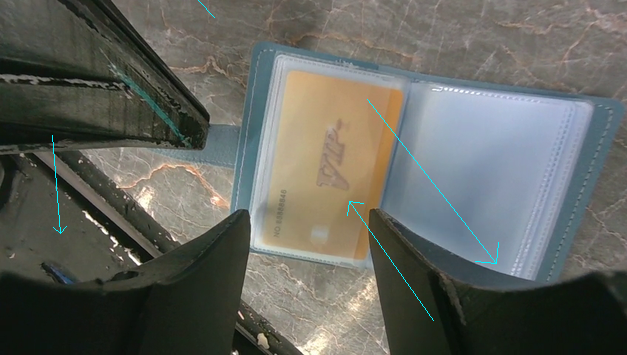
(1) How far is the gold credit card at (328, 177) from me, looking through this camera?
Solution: Approximately 6.1 inches.
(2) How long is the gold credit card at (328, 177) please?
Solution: Approximately 3.4 inches.
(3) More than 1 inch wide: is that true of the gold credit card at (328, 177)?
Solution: Yep.
